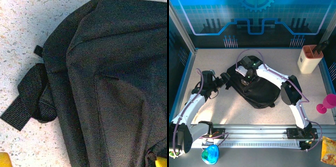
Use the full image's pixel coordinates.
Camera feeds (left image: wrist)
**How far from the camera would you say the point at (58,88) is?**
About 20.5 centimeters.

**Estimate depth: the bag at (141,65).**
About 21.7 centimeters.

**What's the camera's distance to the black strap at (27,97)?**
About 20.3 centimeters.

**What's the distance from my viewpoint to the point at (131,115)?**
About 19.6 centimeters.

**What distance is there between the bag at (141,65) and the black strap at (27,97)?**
About 13.2 centimeters.

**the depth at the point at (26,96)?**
About 20.3 centimeters.

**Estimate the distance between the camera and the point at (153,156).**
About 20.9 centimeters.

